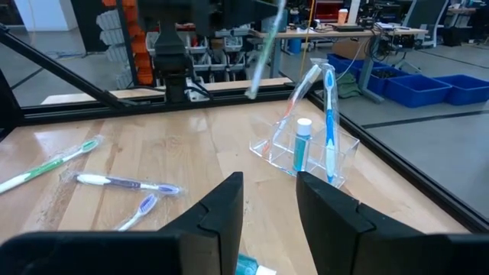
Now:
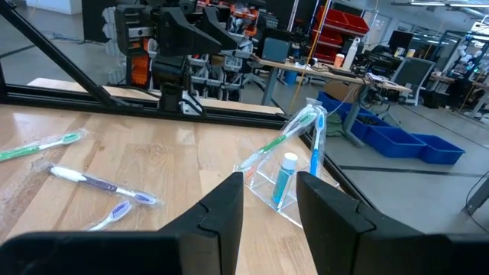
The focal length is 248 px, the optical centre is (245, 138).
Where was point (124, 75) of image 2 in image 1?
[131, 78]
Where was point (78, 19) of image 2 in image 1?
[76, 33]
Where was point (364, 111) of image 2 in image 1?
[378, 64]
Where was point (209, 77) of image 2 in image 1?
[212, 62]
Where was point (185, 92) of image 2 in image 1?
[189, 79]
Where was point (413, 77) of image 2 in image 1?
[428, 16]
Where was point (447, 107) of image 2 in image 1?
[471, 41]
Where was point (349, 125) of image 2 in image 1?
[365, 82]
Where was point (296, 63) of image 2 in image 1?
[298, 29]
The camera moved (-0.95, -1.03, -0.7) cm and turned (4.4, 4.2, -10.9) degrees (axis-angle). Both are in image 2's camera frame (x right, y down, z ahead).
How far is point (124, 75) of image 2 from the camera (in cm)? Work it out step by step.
In image 1: (131, 78)
Lens distortion: small
Corrected for the turn = (131, 78) rotated by (-4.4, -4.2, 10.9) degrees = (123, 74)
Shift in x = 123 - 124 = -1 px, too small to triangulate
Depth ≈ 257.5 cm
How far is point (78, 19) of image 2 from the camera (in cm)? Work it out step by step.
In image 1: (76, 33)
Lens distortion: small
Corrected for the turn = (76, 33) rotated by (-4.4, -4.2, 10.9) degrees = (77, 18)
Shift in x = 77 - 78 = -1 px, too small to triangulate
Depth ≈ 429.5 cm
